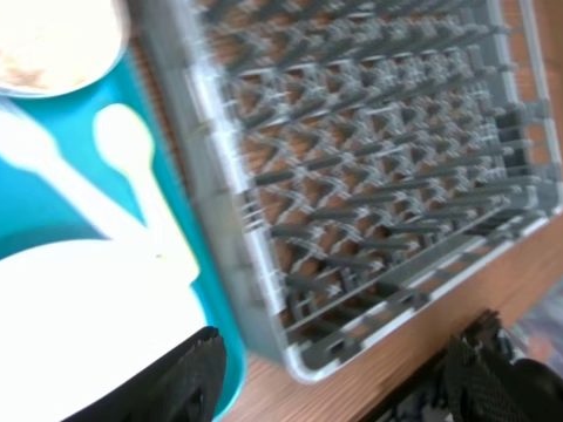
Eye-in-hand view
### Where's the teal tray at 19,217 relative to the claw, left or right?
Left.

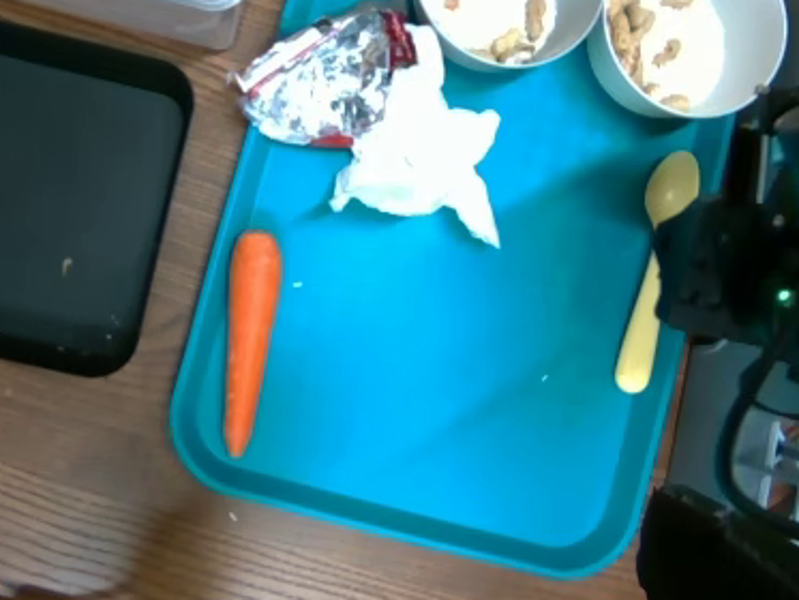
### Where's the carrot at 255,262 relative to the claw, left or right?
Left.

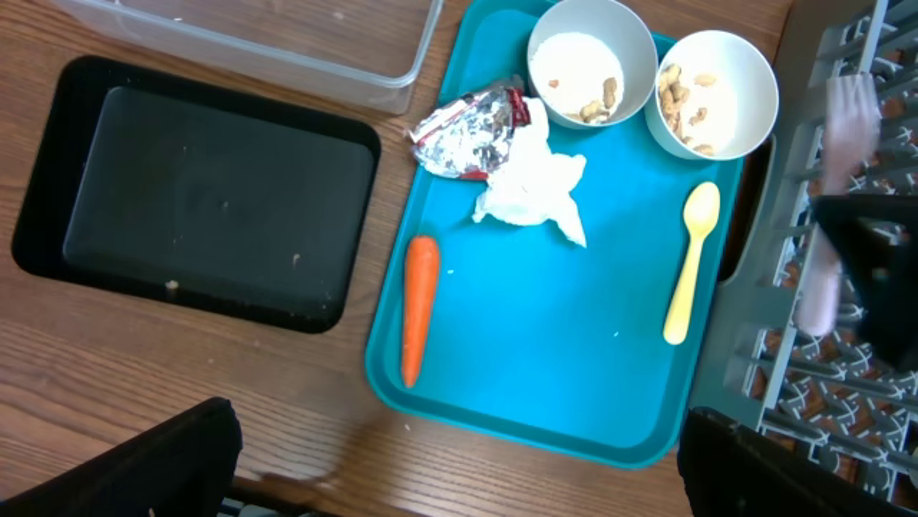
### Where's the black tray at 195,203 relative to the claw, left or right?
Left.

